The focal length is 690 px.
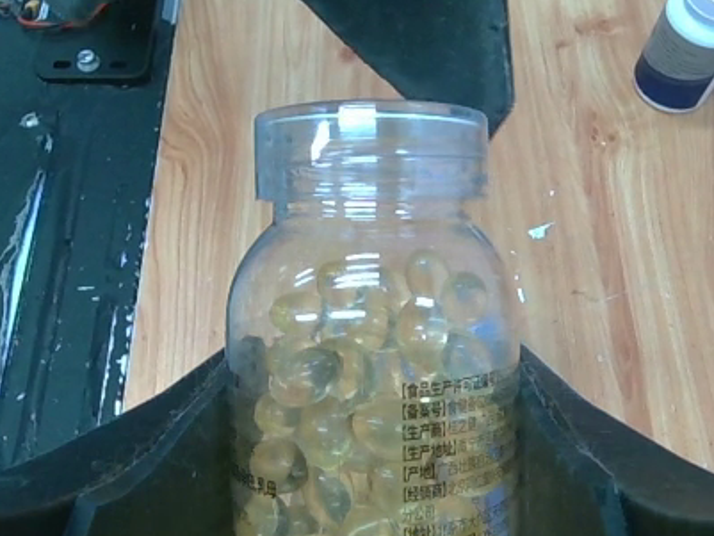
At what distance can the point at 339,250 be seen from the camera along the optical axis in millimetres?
103

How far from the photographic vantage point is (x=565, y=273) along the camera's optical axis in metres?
0.384

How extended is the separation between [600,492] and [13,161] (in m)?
0.427

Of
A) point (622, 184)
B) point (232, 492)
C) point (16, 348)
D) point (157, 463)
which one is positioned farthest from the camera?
point (622, 184)

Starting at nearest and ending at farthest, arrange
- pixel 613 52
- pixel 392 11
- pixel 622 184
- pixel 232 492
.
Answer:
pixel 232 492
pixel 392 11
pixel 622 184
pixel 613 52

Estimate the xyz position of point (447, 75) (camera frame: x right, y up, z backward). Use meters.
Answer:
(0.019, 0.040, -0.144)

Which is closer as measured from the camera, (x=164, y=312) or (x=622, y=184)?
(x=164, y=312)

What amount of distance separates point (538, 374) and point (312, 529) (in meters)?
0.046

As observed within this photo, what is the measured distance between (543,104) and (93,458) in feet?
1.308

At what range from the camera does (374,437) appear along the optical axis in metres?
0.098

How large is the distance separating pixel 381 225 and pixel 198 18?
414mm

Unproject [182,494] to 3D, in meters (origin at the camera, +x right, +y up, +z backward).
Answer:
(-0.024, -0.031, -0.097)

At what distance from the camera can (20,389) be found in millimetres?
365

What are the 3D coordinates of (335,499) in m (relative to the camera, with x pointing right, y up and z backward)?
(-0.003, -0.033, -0.099)

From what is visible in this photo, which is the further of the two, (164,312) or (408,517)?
(164,312)

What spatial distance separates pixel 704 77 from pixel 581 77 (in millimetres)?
76

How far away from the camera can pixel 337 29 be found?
16.1 cm

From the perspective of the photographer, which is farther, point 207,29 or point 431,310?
point 207,29

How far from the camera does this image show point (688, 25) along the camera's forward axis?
14.73 inches

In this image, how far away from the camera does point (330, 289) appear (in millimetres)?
101

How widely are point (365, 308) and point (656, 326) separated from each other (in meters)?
0.316

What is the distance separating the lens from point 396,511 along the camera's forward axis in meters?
0.098

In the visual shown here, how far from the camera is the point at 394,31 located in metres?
0.151
